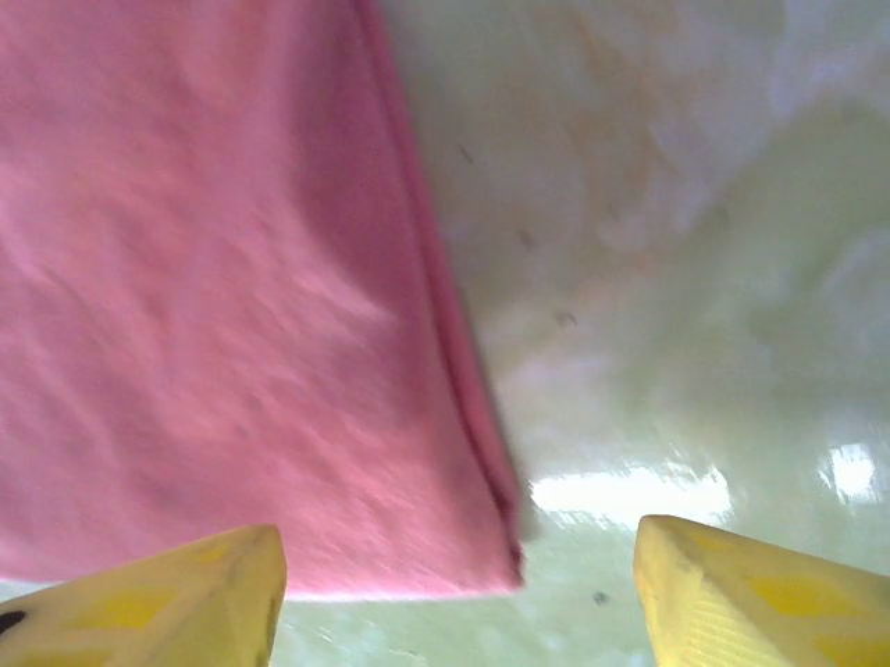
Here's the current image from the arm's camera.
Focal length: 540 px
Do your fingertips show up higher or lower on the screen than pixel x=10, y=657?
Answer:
In the image, the fingertips appear higher than pixel x=10, y=657.
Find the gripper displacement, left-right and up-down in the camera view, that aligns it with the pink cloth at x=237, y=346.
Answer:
Shift 56 millimeters to the left and 11 millimeters up.
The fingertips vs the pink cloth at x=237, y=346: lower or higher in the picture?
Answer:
The fingertips are lower in the picture.
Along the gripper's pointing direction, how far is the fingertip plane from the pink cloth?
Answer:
55 millimeters along the approach axis.
